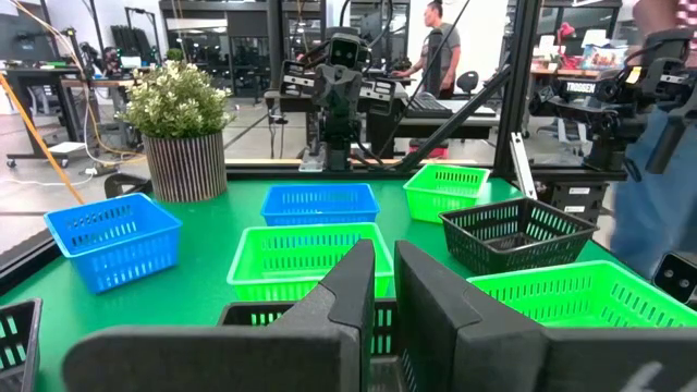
If this photo were flipped left-to-right, on which side would the black basket @ [509, 235] appear, left or right? Answer: left
Suppose the image is mirrored across its horizontal midline. Is the black basket @ [509, 235] then right or left of centre? Answer: right
